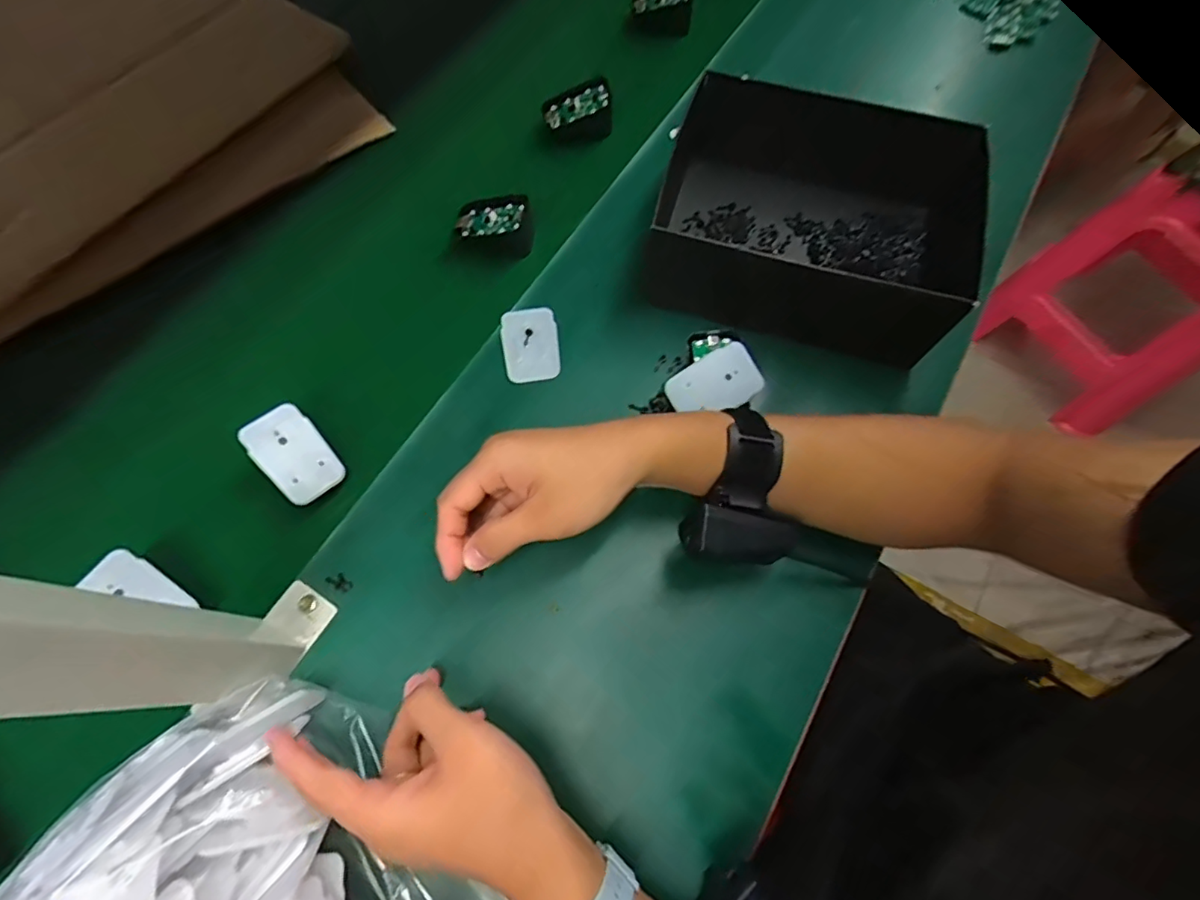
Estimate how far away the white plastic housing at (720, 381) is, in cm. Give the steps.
Edge pixels: (674, 410), (754, 361)
True size ≈ 7.0 cm
Size in the image = √((754 - 674)² + (410 - 361)²) = 94 px
Focal length ≈ 560 px
Distance from the camera = focal length × true size / size in the image = 560 × 7.0 / 94 = 41.7 cm
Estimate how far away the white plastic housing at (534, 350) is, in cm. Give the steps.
Edge pixels: (531, 308), (531, 383)
True size ≈ 6.2 cm
Size in the image = 383 - 308 = 75 px
Distance from the camera = focal length × true size / size in the image = 560 × 6.2 / 75 = 46.3 cm
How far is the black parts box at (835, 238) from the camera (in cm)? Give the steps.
Edge pixels: (664, 175), (983, 259)
True size ≈ 27.6 cm
Size in the image = √((983 - 664)² + (259 - 175)²) = 330 px
Distance from the camera = focal length × true size / size in the image = 560 × 27.6 / 330 = 46.8 cm
